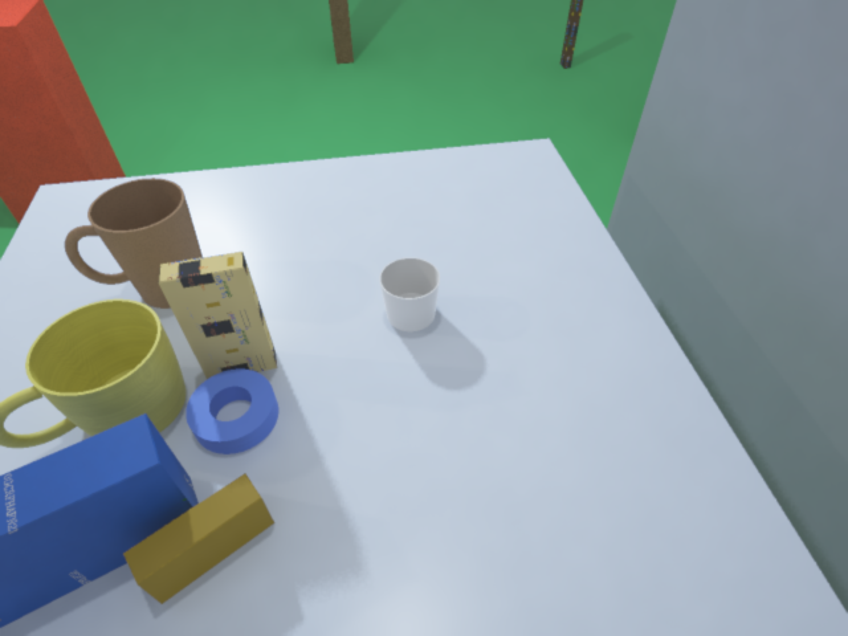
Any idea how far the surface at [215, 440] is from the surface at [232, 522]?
8 cm
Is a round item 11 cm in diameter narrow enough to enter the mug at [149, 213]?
no
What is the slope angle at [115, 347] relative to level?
84 deg
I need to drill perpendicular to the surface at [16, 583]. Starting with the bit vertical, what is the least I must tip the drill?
90 deg
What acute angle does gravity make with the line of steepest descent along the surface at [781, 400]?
0 deg
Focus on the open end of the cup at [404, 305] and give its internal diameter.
5 cm
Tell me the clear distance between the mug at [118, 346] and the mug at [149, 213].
6 cm
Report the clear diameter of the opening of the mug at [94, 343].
8 cm
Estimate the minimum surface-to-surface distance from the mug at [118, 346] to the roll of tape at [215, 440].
1 cm
